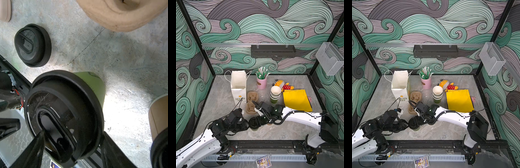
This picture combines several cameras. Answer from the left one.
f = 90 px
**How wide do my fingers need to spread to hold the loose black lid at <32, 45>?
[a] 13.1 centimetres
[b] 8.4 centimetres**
b

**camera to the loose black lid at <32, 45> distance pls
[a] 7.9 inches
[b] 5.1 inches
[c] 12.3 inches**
a

